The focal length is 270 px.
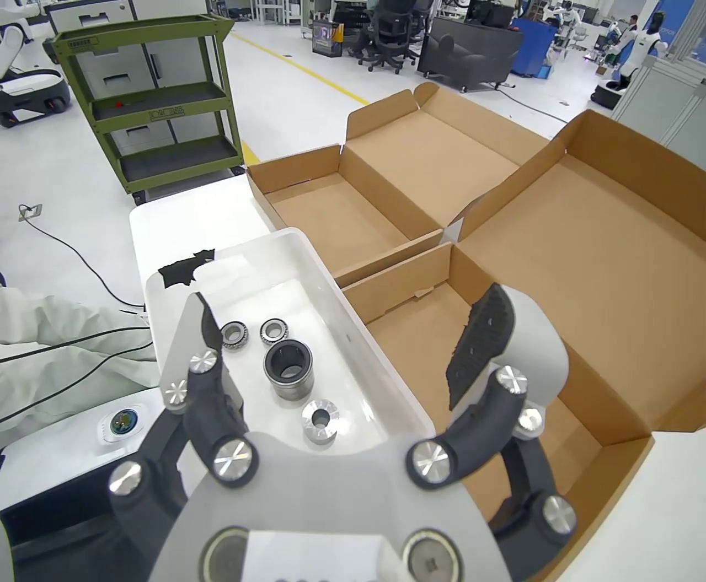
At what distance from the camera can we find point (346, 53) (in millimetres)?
3428

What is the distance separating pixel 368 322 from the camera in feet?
1.250

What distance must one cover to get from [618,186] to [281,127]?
2180 millimetres

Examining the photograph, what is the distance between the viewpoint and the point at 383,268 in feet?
1.242

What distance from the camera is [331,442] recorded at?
289mm

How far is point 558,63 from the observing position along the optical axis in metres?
4.074

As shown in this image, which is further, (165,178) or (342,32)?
(342,32)

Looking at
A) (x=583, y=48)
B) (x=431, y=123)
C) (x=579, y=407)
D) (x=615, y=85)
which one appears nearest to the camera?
(x=579, y=407)

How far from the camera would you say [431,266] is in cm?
38.9

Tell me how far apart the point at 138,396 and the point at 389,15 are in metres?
3.950

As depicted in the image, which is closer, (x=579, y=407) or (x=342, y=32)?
(x=579, y=407)

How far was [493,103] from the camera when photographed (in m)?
2.710

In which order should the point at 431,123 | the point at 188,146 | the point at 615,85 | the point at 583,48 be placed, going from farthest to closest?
the point at 583,48
the point at 615,85
the point at 188,146
the point at 431,123

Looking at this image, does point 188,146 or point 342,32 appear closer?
point 188,146

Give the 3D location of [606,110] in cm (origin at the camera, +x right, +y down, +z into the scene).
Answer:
(326.4, -212.1, 294.3)

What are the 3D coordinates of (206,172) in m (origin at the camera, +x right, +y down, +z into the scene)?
(-0.777, -0.605, 1.453)

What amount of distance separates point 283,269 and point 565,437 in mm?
425

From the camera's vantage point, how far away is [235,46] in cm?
346.1

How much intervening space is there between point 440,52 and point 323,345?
3.622 meters

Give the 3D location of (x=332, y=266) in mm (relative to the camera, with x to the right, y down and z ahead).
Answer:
(-21, -23, 438)

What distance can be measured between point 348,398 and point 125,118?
1.529 meters

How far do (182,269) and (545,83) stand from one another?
16.612 ft

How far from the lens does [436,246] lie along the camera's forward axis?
0.415 metres
